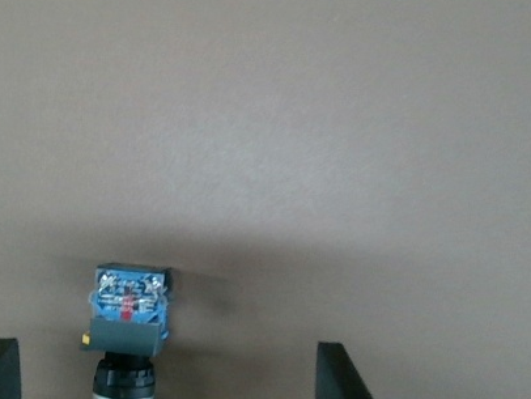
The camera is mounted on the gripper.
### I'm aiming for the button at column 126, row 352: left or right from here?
left

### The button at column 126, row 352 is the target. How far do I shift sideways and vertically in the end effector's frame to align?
2.5 centimetres left, then 3.1 centimetres down

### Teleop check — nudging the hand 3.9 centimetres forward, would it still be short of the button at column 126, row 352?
yes

